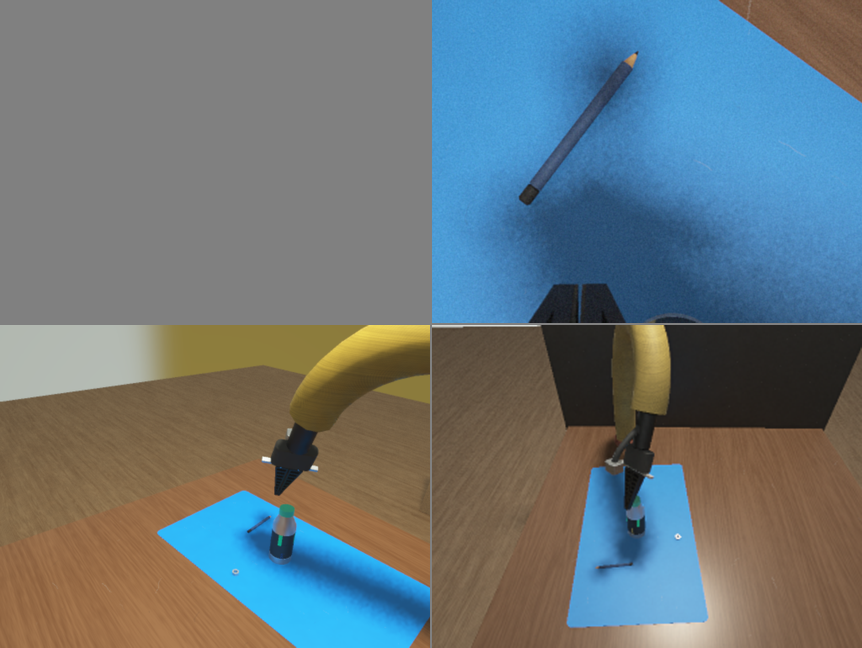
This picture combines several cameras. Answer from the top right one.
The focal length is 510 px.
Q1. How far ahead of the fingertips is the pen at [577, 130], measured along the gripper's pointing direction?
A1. About 151 mm

